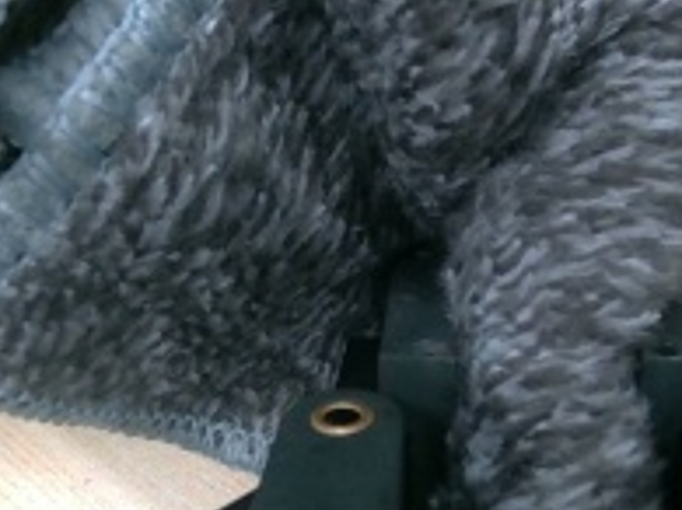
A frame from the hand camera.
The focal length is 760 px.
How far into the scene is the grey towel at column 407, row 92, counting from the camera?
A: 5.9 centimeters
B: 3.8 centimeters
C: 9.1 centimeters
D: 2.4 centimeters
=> C: 9.1 centimeters
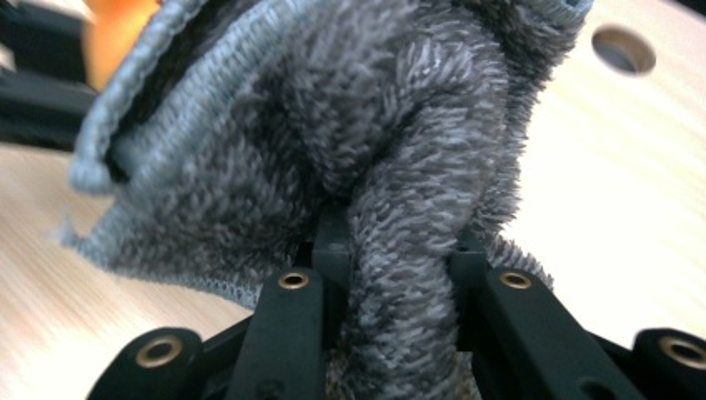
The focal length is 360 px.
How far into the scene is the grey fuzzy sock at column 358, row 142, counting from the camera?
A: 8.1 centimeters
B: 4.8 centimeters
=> A: 8.1 centimeters
